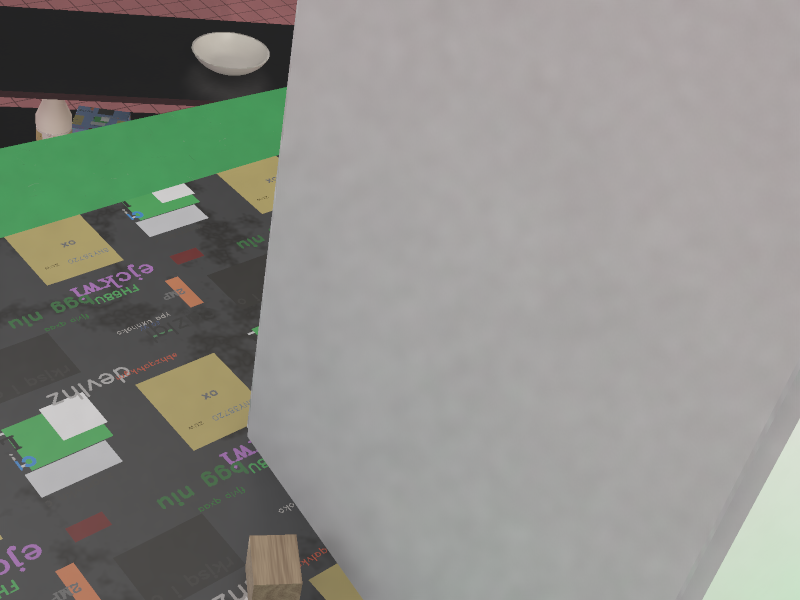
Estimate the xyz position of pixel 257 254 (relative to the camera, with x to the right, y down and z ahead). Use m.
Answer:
(-0.103, -0.033, 0.831)

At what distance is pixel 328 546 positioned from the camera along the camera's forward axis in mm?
634

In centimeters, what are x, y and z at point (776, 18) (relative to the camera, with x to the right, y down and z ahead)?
(10.2, -7.6, 31.2)

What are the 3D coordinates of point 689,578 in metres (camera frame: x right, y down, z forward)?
(0.100, 0.097, 0.400)

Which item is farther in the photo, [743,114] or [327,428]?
[327,428]

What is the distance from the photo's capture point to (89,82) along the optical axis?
5.609 feet

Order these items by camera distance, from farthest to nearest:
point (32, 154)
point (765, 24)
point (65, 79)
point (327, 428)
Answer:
point (65, 79), point (32, 154), point (327, 428), point (765, 24)

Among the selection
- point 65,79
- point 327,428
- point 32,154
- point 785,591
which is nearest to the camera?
point 785,591

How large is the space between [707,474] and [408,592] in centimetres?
23.3

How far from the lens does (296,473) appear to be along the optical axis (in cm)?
64.6

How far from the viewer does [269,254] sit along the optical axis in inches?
23.86

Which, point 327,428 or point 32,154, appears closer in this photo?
point 327,428

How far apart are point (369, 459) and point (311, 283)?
0.092m

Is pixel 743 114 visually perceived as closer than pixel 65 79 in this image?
Yes

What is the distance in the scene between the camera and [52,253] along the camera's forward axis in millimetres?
794

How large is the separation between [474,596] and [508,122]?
222 millimetres

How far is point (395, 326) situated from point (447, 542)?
0.334ft

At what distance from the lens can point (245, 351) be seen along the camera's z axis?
0.749m

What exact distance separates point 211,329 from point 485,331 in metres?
0.339

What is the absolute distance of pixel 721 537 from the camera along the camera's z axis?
15.10 inches

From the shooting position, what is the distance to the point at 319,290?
0.570 m

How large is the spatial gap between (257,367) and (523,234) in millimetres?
269

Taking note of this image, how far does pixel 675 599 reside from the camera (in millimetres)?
405
